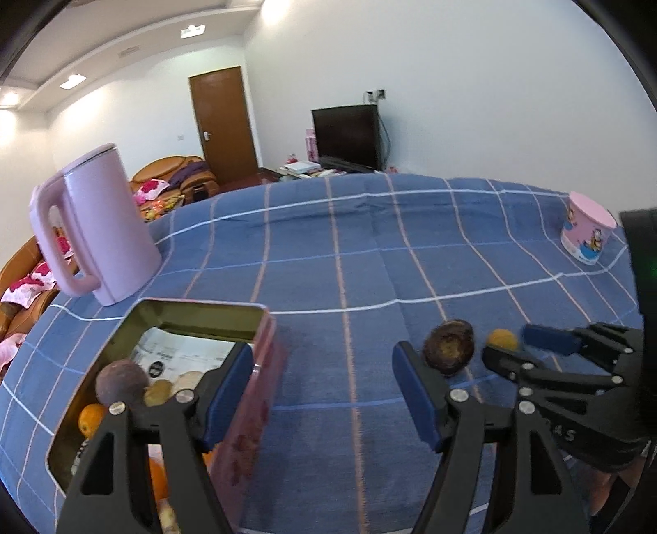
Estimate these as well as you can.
**Question:** depth from camera for the tin at (263, 329)
Use meters. Digits only.
**Answer:** 0.154

**Question:** Pixel (166, 101) vs pixel (144, 238): is the first one nearer the camera? Return a boolean.
**Answer:** False

**Question:** Tell me the distance from the camera to pixel (407, 258). Use meters. Digits only.
**Answer:** 0.275

**Question:** What's the camera's distance to pixel (230, 130) in meters? Digits only.
**Answer:** 3.379

